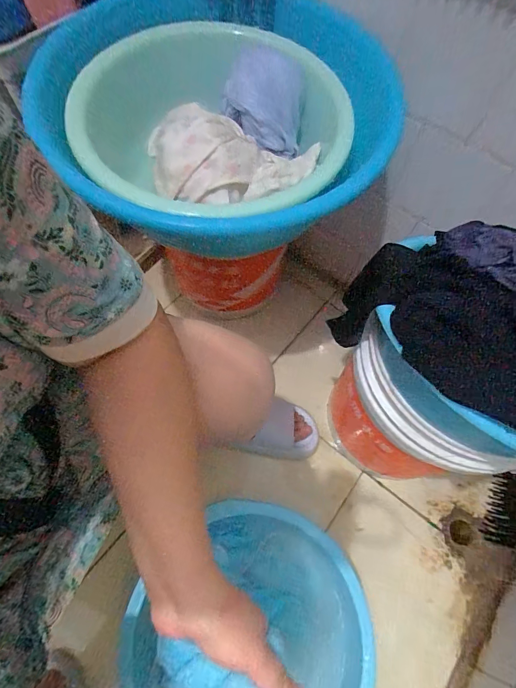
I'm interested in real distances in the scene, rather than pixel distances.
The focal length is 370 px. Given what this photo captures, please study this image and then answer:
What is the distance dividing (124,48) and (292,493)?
848mm

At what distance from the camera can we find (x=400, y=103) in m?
0.493

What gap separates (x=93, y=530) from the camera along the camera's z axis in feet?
1.404

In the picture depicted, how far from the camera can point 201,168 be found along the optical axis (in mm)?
463

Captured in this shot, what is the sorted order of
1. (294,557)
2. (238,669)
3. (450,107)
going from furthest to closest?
(294,557)
(450,107)
(238,669)

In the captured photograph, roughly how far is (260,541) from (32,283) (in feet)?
1.757

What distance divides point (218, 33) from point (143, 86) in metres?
0.166

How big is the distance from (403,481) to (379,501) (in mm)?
68

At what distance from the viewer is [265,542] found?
592mm

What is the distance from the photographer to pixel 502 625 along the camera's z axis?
630 mm

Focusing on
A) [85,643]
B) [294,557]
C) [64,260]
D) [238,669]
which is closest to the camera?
[64,260]

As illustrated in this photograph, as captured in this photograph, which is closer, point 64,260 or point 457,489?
point 64,260

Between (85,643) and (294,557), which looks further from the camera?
(85,643)

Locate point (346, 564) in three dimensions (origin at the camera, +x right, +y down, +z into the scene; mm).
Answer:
(135, 339, 563)

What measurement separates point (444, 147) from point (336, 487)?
637mm

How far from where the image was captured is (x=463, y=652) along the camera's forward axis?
637 mm

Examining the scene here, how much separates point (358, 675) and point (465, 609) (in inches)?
11.50

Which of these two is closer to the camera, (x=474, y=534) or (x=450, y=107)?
(x=450, y=107)

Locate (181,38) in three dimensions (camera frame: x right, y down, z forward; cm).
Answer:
(-11.7, -46.5, 55.7)

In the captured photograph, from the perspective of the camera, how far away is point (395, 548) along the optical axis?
71.4cm

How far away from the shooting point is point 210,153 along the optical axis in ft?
1.489

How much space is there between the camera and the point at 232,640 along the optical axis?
25.8 cm

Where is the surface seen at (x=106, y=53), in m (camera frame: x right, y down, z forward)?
(-0.248, -0.476, 0.601)
